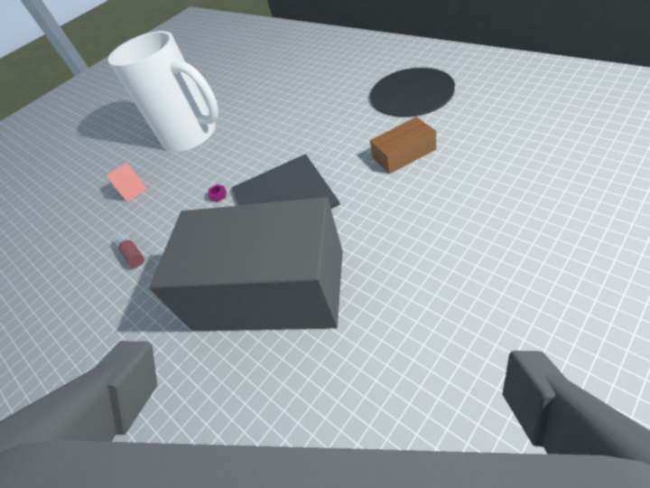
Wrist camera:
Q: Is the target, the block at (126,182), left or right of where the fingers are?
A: Left.
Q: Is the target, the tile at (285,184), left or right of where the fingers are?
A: Left.
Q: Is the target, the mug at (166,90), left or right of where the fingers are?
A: Left.
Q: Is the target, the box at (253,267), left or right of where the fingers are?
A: Left.
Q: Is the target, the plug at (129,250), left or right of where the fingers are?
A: Left.
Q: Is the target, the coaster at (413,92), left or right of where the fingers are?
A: Right.
